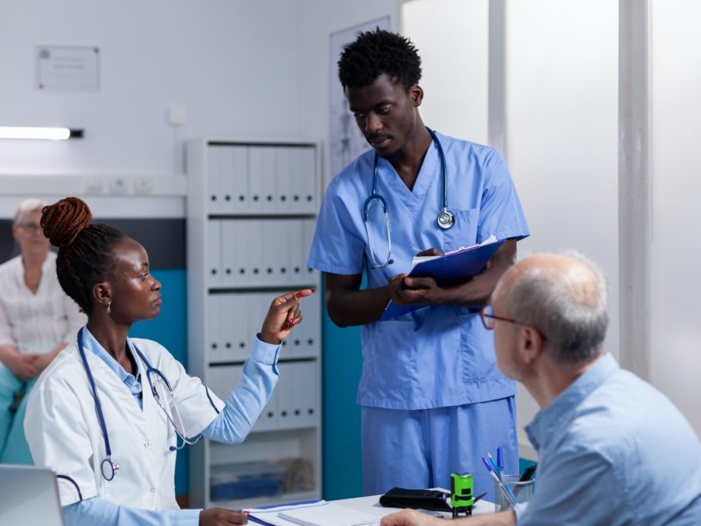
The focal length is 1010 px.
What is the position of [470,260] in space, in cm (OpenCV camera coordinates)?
(26, 0, 217)

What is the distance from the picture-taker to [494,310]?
1.48 m

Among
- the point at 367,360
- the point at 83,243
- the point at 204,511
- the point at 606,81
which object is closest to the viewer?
the point at 204,511

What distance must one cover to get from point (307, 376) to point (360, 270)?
2.08 meters

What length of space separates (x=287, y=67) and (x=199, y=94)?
1.48ft

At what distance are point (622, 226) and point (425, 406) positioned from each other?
87 cm

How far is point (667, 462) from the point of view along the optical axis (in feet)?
4.30

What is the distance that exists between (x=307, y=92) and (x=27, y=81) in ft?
4.10

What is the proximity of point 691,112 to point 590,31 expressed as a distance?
0.49 metres

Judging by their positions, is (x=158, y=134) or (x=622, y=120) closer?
(x=622, y=120)

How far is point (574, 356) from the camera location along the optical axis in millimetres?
1415

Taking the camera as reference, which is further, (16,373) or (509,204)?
(16,373)

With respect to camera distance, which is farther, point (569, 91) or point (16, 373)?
point (16, 373)

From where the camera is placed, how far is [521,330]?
4.72ft

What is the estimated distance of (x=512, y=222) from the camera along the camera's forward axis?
242cm

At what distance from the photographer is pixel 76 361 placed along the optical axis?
1880 millimetres

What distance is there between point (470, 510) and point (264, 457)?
2907 mm

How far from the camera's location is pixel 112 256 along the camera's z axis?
202cm

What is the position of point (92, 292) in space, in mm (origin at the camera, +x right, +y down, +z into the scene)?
(-516, 59, 2010)

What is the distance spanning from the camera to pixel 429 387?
90.8 inches

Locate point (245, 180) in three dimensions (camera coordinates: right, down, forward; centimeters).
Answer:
(-46, -36, 437)

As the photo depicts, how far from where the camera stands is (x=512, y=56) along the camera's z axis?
3.32 meters

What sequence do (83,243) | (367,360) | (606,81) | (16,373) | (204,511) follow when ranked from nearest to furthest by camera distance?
(204,511)
(83,243)
(367,360)
(606,81)
(16,373)
